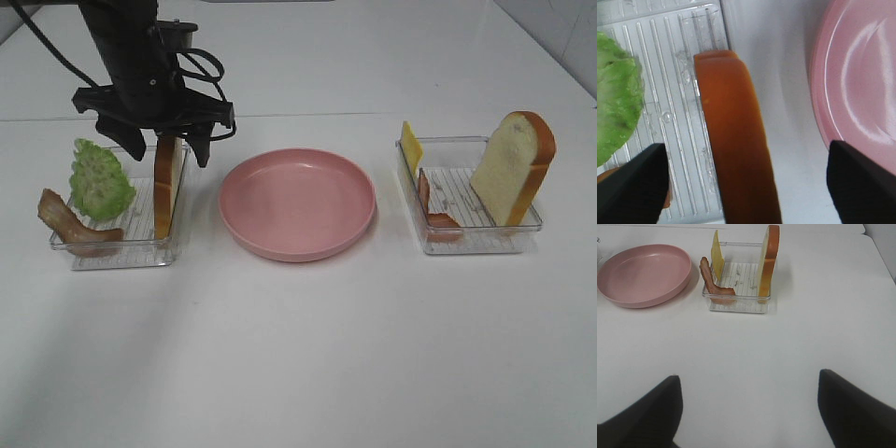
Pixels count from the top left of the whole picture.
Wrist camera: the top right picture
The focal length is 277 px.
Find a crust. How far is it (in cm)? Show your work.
Location: (736, 134)
Edge pixels: (712, 150), (765, 139)
Apparent span = √((765 - 712)² + (150 - 139)²) = 54 px
Actual span ≈ 1.7 cm
Depth = focal length × actual span / apparent span = 277 × 1.7 / 54 = 8.7 cm
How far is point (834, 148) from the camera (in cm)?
11.2
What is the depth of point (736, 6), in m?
0.212
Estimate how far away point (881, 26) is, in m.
0.205
